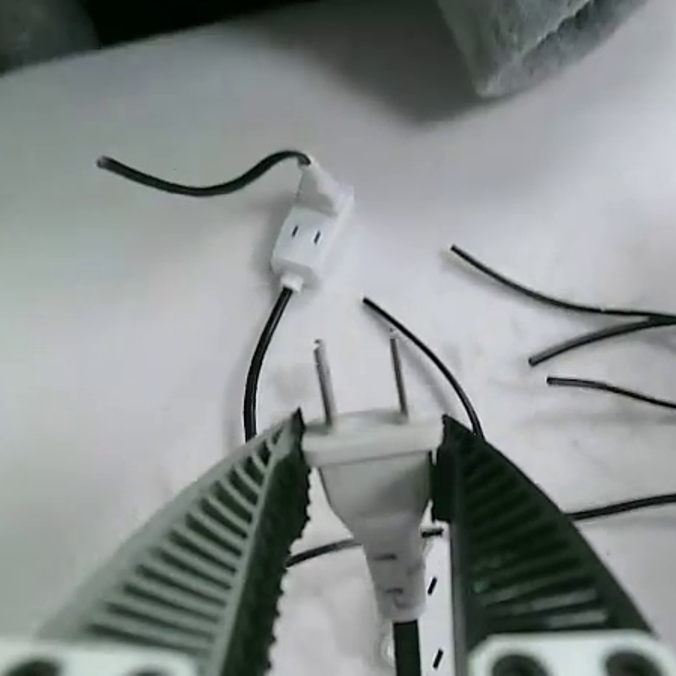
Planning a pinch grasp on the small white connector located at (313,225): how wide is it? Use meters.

0.026 meters.

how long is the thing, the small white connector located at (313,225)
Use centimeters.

5.7 centimeters.

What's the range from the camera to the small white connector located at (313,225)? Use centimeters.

32.3 centimeters.

